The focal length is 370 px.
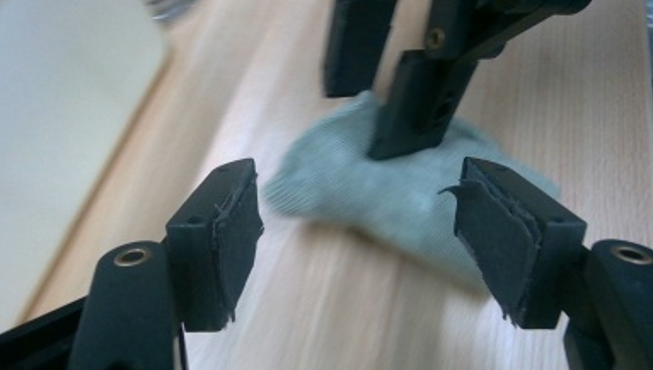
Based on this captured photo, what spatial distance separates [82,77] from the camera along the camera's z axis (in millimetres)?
145

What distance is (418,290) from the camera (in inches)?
5.02

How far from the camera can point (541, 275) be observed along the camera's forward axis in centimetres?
7.4

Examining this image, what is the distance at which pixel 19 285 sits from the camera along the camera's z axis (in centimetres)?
13.6

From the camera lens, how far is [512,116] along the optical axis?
0.151 m

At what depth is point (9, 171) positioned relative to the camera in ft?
0.409

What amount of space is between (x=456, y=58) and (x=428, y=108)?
0.060 ft

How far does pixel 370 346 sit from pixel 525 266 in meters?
0.065

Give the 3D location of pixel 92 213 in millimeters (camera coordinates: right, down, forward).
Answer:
(-102, 13, 162)

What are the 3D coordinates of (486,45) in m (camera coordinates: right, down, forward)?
(0.044, -0.038, 0.101)

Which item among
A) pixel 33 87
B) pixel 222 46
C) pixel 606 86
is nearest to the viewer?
pixel 33 87

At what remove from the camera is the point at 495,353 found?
115 mm

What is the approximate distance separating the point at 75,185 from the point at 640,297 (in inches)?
7.10

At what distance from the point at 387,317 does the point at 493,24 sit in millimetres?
95

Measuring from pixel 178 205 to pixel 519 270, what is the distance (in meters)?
0.131

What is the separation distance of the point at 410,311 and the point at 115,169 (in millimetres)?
142

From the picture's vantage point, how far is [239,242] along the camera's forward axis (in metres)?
0.089

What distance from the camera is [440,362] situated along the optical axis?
11.7 cm

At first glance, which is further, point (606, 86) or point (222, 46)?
point (222, 46)

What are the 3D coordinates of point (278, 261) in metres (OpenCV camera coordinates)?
(-0.018, 0.029, 0.140)

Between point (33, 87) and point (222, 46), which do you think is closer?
point (33, 87)

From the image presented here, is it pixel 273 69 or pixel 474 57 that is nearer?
pixel 474 57

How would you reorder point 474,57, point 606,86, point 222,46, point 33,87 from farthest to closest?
point 222,46, point 606,86, point 33,87, point 474,57
